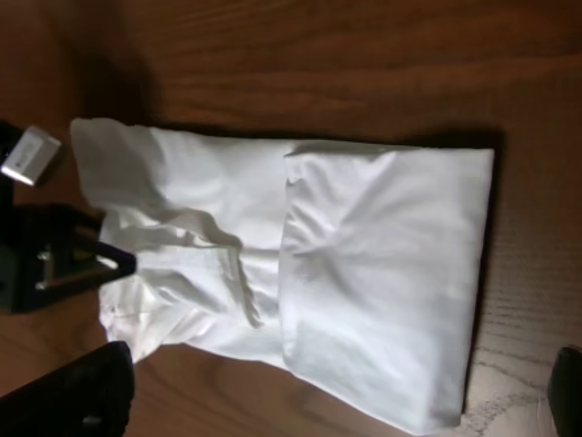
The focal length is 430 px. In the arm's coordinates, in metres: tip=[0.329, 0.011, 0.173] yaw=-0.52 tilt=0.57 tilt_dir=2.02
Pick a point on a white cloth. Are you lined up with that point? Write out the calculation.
White cloth: pixel (306, 239)
Spot straight below the gripper: (485, 251)
Error right in the picture ≈ -0.122 m
Error up in the picture ≈ -0.002 m
Picture right, in the arm's axes = (cos(yaw), sin(yaw)) = (cos(-0.52), sin(-0.52)) = (0.868, -0.497)
Picture up, in the arm's axes = (-sin(yaw), cos(yaw)) = (0.497, 0.868)
Move = error right × picture right + error up × picture up = -0.122 × (0.868, -0.497) + (-0.002) × (0.497, 0.868) = (-0.107, 0.059) m
New position = tip + move = (0.329, 0.011) + (-0.107, 0.059) = (0.222, 0.070) m
Length of the move = √((-0.107)² + 0.059²) = 0.122 m
Lined up (within 0.02 m)? 0.122 ≥ 0.02, so no
